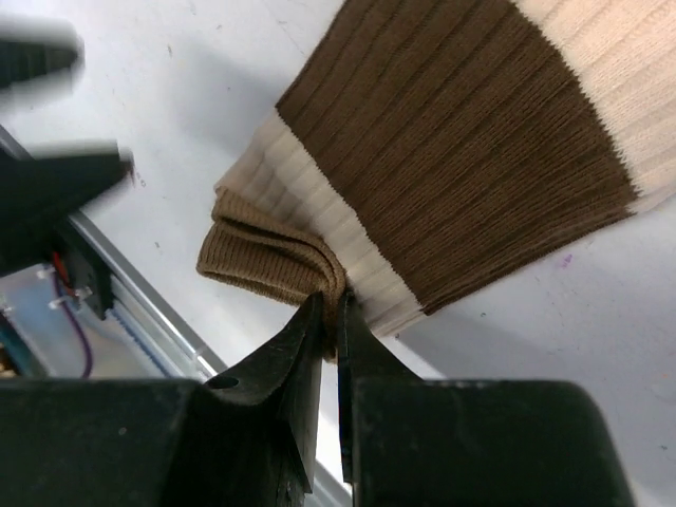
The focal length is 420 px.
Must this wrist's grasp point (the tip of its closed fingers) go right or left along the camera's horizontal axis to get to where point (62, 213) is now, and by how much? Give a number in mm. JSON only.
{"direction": "left", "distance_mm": 67}

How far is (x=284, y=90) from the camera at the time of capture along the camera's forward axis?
13.5 cm

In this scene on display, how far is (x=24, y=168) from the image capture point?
4.33 inches

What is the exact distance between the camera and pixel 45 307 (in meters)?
0.51

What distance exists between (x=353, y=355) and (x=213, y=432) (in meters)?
0.05

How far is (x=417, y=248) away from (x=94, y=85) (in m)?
0.20

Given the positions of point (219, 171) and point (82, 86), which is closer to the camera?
point (219, 171)

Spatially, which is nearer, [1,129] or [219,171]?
[219,171]

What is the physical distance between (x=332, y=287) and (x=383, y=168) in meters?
0.05

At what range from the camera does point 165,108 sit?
18.3cm

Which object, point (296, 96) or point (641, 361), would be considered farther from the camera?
point (296, 96)

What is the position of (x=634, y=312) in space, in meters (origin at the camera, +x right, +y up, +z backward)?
(0.067, -0.014, -0.096)

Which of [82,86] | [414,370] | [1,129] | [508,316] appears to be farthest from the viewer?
[1,129]

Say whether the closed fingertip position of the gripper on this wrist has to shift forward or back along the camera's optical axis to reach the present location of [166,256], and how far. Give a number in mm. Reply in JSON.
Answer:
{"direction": "forward", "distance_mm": 94}

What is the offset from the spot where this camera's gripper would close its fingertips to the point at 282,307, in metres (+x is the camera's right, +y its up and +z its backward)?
(-0.024, -0.007, -0.039)

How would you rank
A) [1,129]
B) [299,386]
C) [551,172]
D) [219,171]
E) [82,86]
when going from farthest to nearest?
[1,129]
[82,86]
[219,171]
[551,172]
[299,386]

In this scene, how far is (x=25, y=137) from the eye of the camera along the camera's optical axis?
0.32 m

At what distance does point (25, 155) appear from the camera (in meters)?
0.11

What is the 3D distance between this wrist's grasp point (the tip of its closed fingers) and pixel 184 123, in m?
0.10

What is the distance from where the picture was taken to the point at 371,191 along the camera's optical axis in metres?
0.13

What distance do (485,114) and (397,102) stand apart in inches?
0.96

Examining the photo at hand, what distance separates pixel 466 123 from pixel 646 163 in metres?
0.04

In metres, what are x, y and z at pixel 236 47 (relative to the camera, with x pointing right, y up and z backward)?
(-0.038, 0.070, -0.141)

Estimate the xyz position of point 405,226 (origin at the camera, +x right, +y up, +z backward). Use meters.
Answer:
(0.018, 0.008, -0.126)

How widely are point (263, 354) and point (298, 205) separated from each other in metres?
0.07

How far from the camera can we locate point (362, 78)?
0.376 feet

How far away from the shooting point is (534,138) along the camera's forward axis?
0.09 meters
